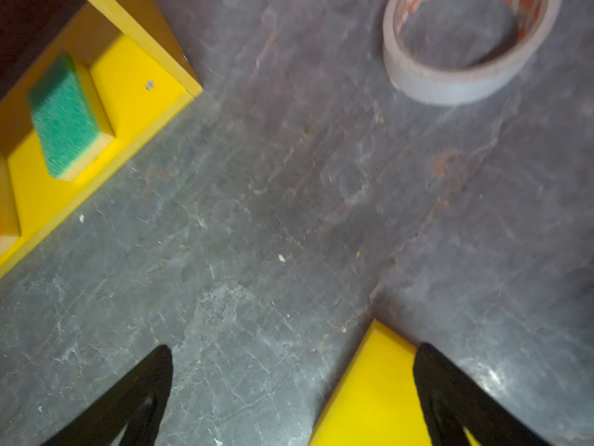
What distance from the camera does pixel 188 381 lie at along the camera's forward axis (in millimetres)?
204

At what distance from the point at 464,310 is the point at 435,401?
0.09 metres

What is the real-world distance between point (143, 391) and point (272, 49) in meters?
0.24

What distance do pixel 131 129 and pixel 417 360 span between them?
0.28 metres

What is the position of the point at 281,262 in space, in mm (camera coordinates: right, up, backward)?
(-13, -28, -194)

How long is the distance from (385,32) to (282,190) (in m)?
0.12

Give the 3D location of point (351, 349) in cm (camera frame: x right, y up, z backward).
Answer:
(3.6, -8.0, -17.3)

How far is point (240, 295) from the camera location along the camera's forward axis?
20.0 cm

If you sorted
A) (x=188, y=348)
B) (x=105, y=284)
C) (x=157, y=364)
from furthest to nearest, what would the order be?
(x=105, y=284)
(x=188, y=348)
(x=157, y=364)

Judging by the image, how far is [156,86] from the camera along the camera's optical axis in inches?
9.26

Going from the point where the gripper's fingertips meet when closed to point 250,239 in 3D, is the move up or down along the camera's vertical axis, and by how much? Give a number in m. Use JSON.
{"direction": "up", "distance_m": 0.036}

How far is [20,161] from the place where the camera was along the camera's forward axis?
0.930ft

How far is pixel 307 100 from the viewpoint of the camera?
0.20 m

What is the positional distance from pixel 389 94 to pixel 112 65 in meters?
0.28

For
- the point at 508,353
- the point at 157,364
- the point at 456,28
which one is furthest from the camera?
the point at 456,28

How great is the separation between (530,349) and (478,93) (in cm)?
14.4

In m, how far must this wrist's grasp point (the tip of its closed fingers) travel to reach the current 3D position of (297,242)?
0.10

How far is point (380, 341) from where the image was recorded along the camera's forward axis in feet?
0.48

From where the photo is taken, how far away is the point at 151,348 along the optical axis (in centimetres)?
21.8

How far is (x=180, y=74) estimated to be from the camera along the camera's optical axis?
0.692 ft

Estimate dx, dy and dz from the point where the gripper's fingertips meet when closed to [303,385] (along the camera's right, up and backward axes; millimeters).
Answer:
(8, -58, -82)

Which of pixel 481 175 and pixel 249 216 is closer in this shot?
pixel 481 175

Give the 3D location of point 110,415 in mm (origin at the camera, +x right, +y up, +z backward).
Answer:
(-48, -46, -64)

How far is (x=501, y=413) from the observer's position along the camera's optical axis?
65 mm

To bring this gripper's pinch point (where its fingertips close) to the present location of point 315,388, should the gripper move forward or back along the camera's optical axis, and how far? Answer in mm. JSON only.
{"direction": "forward", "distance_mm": 80}

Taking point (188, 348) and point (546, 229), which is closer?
point (546, 229)
